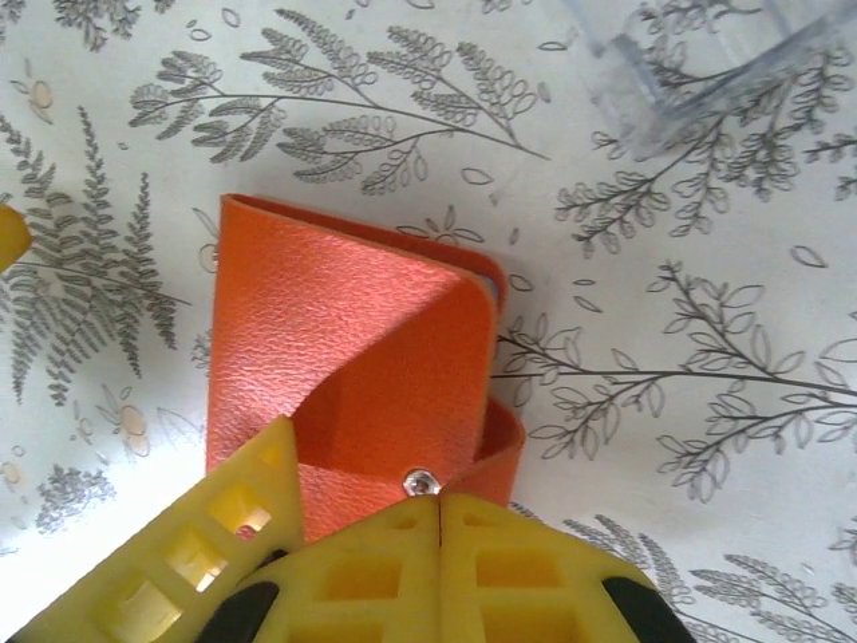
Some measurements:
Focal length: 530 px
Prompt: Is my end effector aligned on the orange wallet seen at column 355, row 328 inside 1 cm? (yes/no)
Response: no

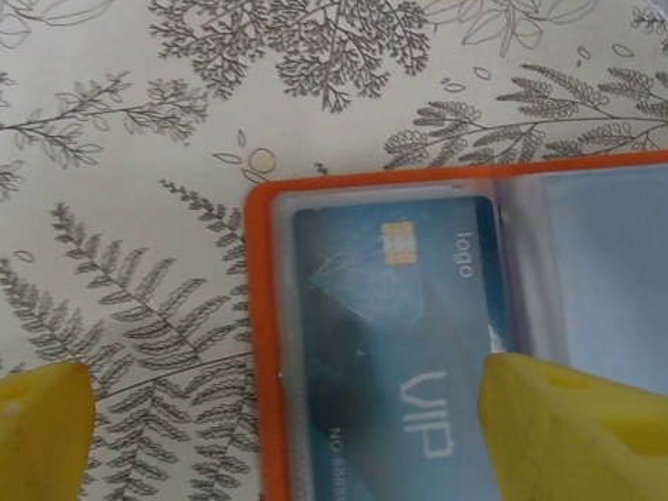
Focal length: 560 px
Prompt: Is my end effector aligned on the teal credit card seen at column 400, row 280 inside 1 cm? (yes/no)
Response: no

